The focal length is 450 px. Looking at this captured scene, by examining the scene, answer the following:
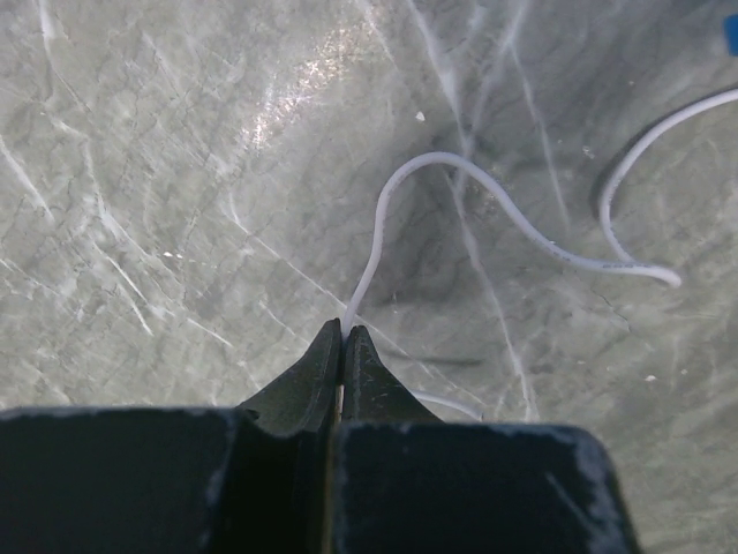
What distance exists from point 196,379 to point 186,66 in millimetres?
122

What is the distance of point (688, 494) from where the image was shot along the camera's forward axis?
0.189 metres

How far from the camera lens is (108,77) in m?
0.138

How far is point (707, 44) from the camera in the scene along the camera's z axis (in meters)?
0.115

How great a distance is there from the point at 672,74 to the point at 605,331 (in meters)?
0.083

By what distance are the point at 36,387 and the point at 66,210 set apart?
9.8 cm

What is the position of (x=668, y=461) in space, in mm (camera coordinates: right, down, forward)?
(123, 74, 182)

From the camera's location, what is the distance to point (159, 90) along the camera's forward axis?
13.8 centimetres

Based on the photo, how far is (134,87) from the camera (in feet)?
0.453

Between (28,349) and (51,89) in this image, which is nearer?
(51,89)

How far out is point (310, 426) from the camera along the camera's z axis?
0.070 m

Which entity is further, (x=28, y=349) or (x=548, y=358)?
(x=28, y=349)

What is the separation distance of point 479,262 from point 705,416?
10.9cm

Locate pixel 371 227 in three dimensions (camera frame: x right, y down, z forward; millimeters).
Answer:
(1, -17, 150)

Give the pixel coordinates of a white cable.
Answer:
[468,167]

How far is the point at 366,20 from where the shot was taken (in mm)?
122

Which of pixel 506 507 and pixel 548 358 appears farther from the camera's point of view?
pixel 548 358

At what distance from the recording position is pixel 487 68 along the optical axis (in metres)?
0.124
